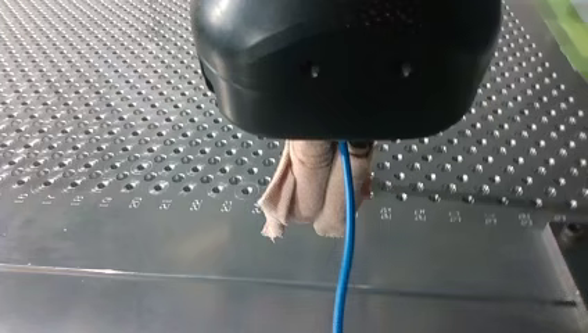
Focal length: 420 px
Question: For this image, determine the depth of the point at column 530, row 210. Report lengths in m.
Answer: 0.256 m

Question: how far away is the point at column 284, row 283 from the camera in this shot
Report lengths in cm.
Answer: 22.1 cm

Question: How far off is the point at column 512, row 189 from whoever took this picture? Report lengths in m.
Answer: 0.270 m

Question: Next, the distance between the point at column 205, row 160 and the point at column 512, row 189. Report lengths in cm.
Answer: 20.7 cm

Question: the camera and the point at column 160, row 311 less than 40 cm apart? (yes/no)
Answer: yes

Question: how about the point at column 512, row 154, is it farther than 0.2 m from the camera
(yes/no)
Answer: yes

